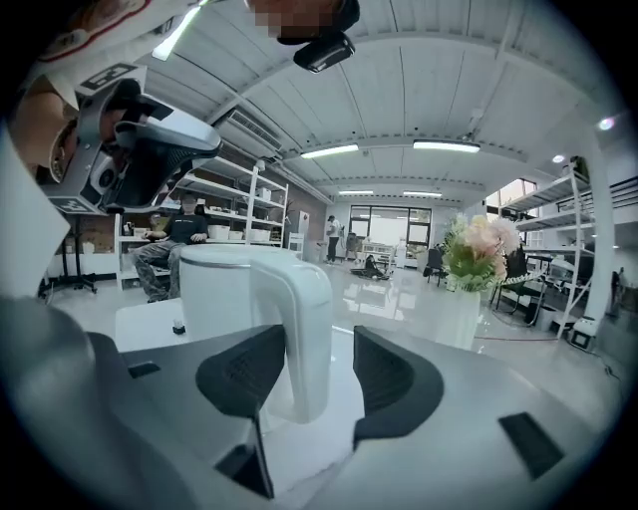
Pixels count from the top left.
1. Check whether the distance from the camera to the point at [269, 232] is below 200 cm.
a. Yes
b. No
b. No
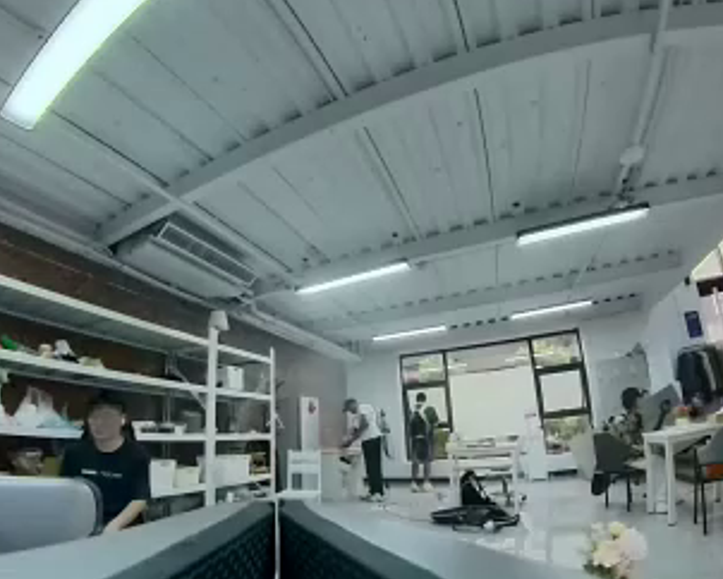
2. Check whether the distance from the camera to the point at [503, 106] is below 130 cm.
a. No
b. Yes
a. No
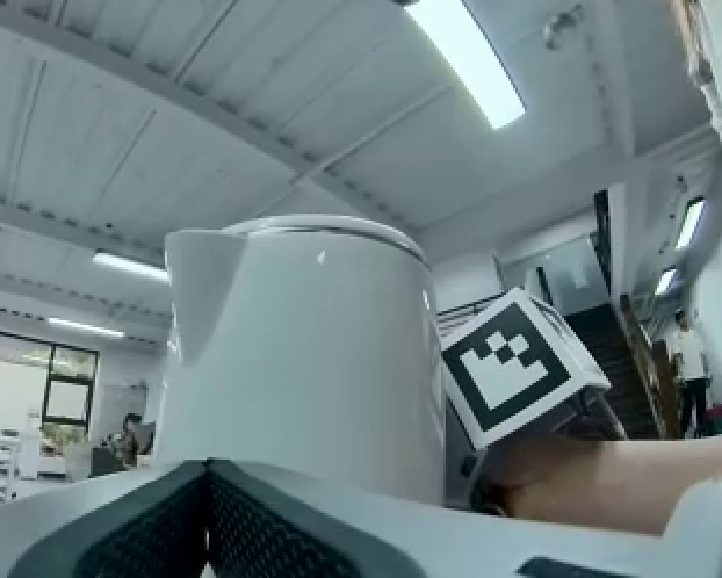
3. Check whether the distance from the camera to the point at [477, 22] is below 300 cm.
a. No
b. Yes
b. Yes
